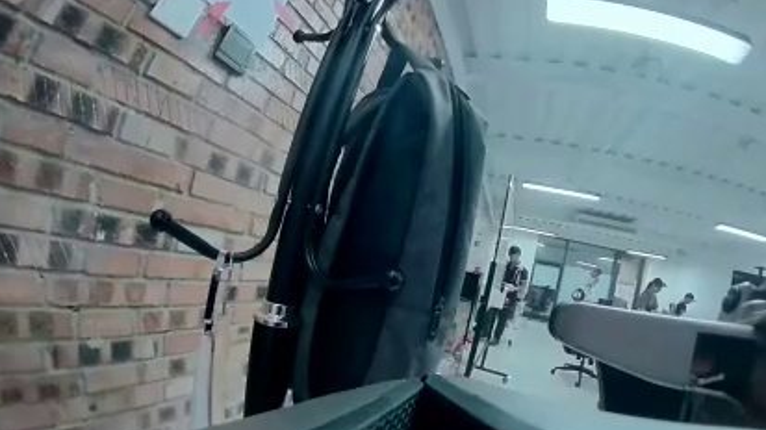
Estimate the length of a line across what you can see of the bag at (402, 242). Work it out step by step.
Real size ≈ 14.4 cm
Opposite edges: (326, 224), (465, 258)
Size in pixels = √((465 − 326)² + (258 − 224)²) = 143 px
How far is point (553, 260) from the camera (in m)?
3.758
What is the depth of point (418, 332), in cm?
24.9
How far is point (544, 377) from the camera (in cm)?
301.9
